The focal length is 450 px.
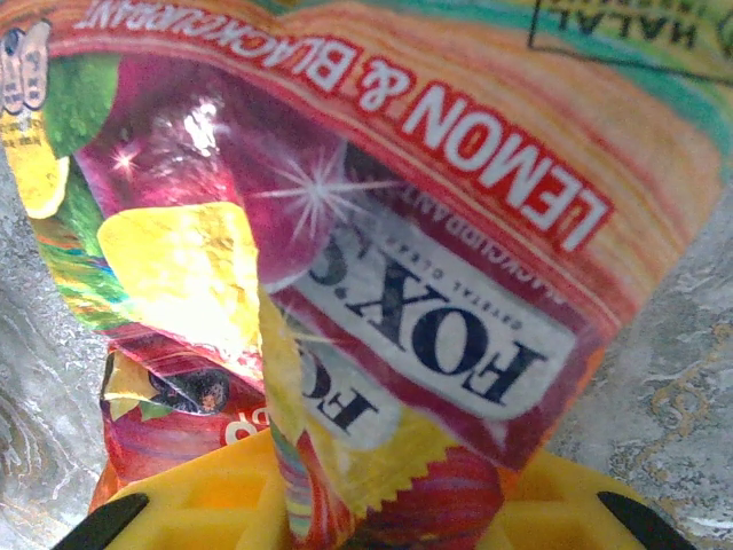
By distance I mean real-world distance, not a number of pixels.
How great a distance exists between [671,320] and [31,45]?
0.116 metres

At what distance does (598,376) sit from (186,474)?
79mm

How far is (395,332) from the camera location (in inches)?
2.12

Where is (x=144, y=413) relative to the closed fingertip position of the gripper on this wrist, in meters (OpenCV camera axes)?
(-0.053, -0.003, 0.011)

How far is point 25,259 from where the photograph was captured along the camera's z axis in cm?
13.3

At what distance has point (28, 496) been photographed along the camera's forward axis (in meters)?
0.172

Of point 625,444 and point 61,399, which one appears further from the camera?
point 61,399

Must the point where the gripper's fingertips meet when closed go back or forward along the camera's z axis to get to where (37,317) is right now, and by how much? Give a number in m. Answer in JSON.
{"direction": "forward", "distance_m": 0.046}

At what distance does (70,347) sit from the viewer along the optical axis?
139 millimetres

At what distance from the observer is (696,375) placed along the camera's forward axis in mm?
84

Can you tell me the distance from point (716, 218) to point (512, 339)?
0.053m

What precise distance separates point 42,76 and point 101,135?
0.043 feet

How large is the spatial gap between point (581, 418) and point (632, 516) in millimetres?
38

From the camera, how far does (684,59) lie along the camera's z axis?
0.168 feet

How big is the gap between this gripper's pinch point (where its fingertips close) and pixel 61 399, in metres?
0.117

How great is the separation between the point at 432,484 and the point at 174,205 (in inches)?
2.06

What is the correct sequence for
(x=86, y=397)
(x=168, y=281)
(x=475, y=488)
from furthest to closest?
(x=86, y=397)
(x=168, y=281)
(x=475, y=488)

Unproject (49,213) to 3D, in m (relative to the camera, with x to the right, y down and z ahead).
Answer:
(-0.052, -0.010, 0.072)

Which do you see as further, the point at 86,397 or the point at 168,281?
the point at 86,397

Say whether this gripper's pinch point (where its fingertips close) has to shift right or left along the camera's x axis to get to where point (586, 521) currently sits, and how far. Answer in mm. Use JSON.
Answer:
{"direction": "right", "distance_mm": 27}

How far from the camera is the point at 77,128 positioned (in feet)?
0.211

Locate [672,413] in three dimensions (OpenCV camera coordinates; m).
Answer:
(0.060, 0.027, 0.088)

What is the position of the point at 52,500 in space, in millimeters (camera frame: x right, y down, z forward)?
(-119, 85, 167)

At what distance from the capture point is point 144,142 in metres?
0.062

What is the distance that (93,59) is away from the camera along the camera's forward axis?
0.062m

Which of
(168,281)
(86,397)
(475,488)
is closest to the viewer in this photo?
(475,488)
